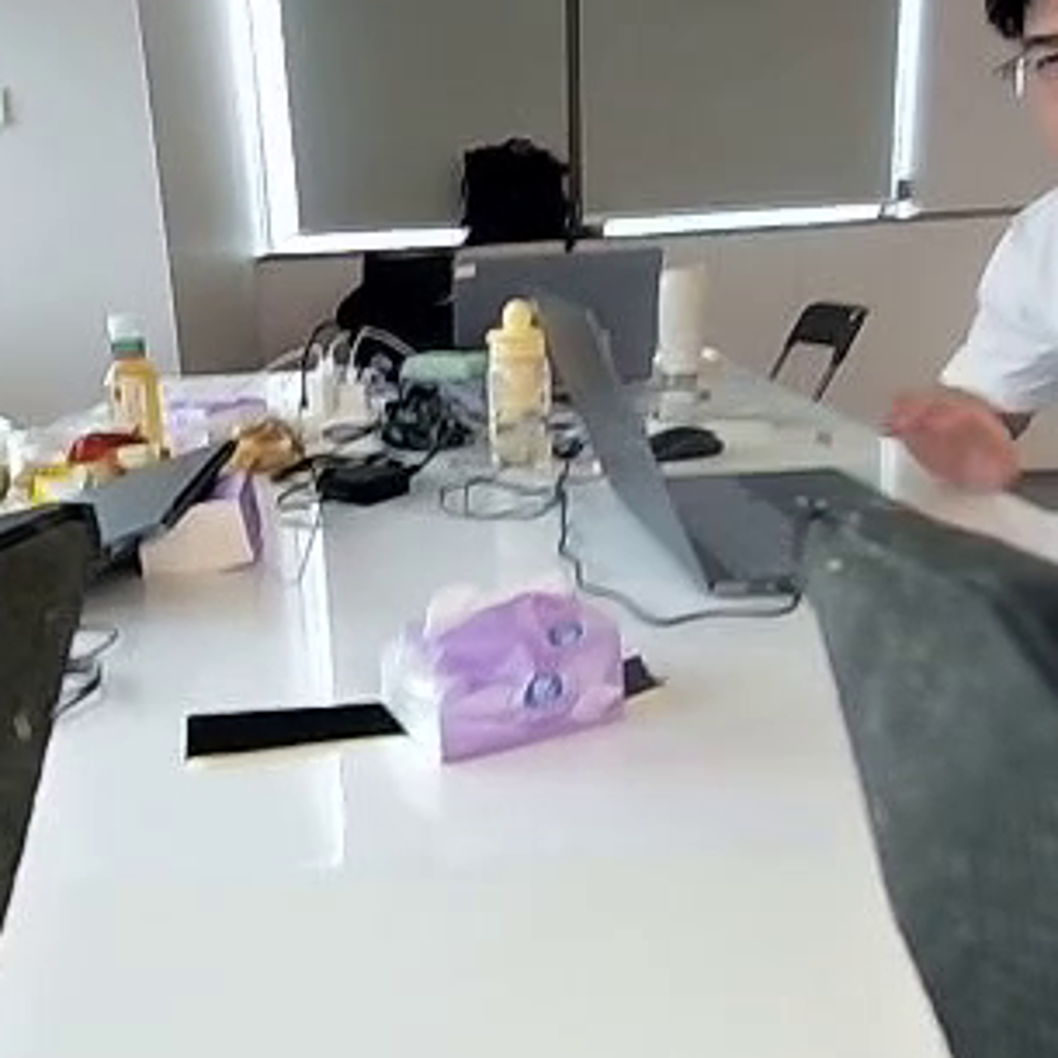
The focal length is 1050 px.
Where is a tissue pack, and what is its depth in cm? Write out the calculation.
Position in the image: (504, 667)
Endpoints: (382, 682), (624, 663)
Apparent span = sqrt((624 - 382)**2 + (682 - 663)**2) = 243 px
Actual span ~ 13.8 cm
Distance = focal length * actual span / apparent span = 1050 * 13.8 / 243 = 59.6 cm
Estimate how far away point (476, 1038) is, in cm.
37.4
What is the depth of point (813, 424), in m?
1.31
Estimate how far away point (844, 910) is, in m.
0.43
